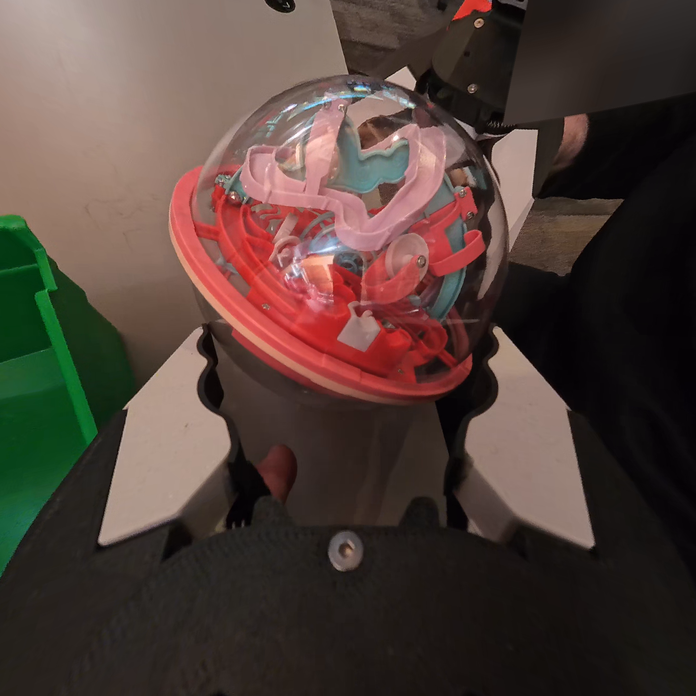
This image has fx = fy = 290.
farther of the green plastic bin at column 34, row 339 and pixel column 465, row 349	The green plastic bin at column 34, row 339.
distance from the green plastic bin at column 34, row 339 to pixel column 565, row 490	26.9 cm.
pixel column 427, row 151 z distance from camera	10.4 cm.
